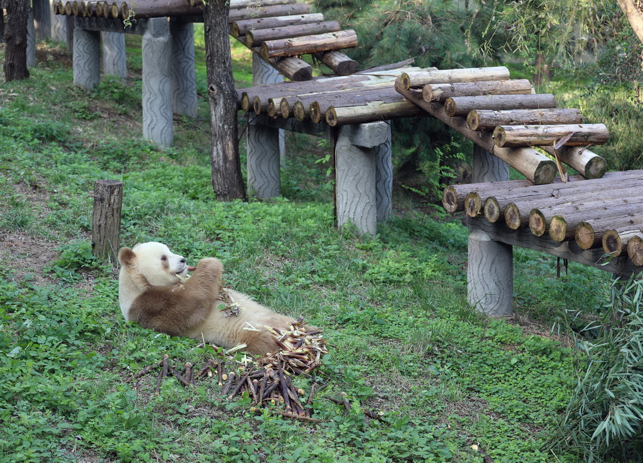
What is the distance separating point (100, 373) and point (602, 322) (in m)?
3.46

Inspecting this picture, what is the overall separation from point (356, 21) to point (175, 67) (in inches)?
182

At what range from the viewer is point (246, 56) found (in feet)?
134

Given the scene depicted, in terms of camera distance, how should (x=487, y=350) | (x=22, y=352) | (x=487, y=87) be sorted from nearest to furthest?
(x=22, y=352) < (x=487, y=350) < (x=487, y=87)

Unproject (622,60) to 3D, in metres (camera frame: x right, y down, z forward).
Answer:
(4.84, -2.75, 20.58)

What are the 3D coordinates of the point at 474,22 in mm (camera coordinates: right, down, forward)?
(2448, -3345, 20484)

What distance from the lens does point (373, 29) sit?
21.3 m

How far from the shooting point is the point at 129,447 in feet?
23.5

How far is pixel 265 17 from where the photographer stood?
2006 cm

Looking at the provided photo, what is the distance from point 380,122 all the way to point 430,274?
2.46 meters

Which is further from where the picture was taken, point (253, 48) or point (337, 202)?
point (253, 48)

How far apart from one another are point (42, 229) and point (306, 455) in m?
6.68

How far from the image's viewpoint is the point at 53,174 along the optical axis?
16.4m

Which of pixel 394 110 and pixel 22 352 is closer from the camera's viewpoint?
pixel 22 352

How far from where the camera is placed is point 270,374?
8.82 m

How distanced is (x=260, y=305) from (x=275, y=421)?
2.47 m

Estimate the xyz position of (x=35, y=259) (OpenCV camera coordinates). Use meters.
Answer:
(-2.76, 0.27, 12.32)

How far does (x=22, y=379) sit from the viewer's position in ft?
26.0

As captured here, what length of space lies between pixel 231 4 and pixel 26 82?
4955mm

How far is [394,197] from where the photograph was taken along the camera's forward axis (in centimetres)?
2272

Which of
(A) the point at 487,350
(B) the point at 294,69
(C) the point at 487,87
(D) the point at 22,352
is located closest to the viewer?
(D) the point at 22,352

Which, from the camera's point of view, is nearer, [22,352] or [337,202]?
[22,352]

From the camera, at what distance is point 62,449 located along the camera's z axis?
710 cm
